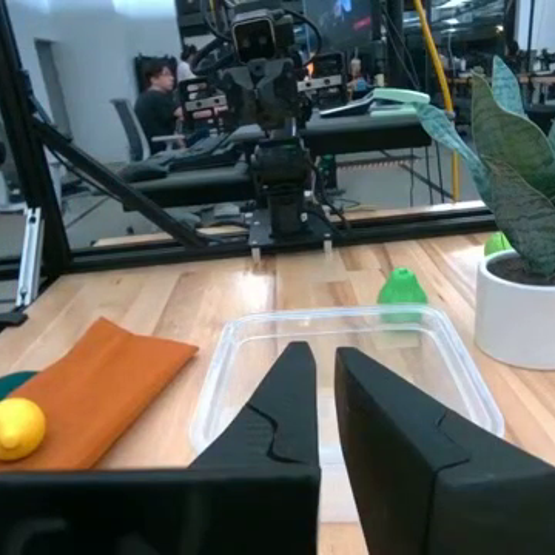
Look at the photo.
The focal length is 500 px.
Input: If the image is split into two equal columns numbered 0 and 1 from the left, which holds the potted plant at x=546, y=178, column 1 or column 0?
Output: column 1
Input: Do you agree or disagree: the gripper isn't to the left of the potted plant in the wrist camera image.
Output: disagree
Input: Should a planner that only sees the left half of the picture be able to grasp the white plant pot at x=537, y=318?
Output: no
